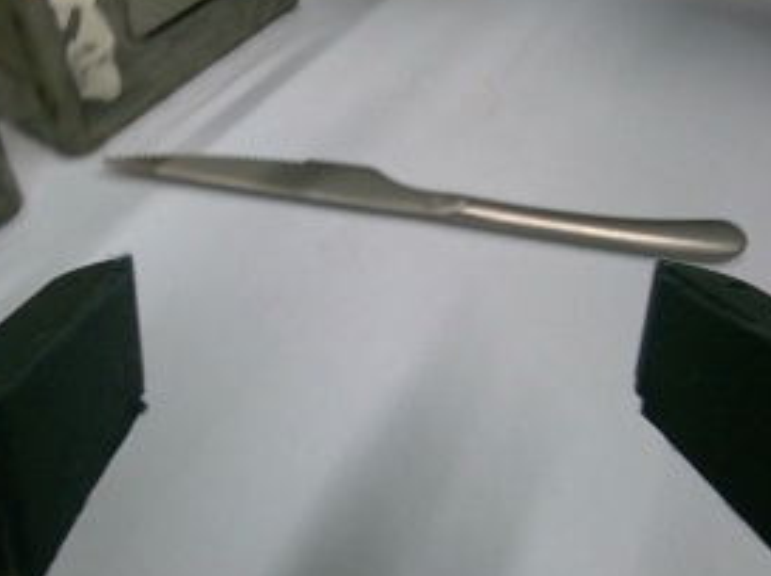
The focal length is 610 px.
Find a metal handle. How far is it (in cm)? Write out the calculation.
Pixel: (682, 241)
Edge pixels: (455, 219), (745, 244)
Size in pixels = √((745 - 455)² + (244 - 219)²) = 291 px
Physical size ≈ 10.8 cm
Depth = focal length × physical size / size in pixels = 610 × 10.8 / 291 = 22.6 cm
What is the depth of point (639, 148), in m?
0.257
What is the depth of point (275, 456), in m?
0.159
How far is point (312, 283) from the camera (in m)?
0.195
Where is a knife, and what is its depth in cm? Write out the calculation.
Pixel: (351, 187)
Edge pixels: (135, 155), (743, 247)
Size in pixels = √((743 - 135)² + (247 - 155)²) = 615 px
Physical size ≈ 22.4 cm
Depth = focal length × physical size / size in pixels = 610 × 22.4 / 615 = 22.2 cm
